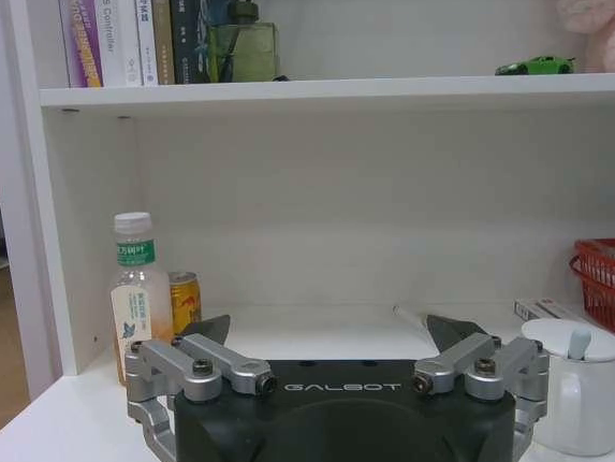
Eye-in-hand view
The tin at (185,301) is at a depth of 60.5 centimeters.
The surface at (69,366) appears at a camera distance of 52.4 centimeters.
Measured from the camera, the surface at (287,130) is 68.9 centimeters away.
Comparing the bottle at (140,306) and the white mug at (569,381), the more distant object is the bottle.
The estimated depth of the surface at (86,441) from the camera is 40.9 centimeters.
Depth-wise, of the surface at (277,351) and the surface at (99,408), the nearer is the surface at (99,408).
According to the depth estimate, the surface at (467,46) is 65.3 centimeters from the camera.
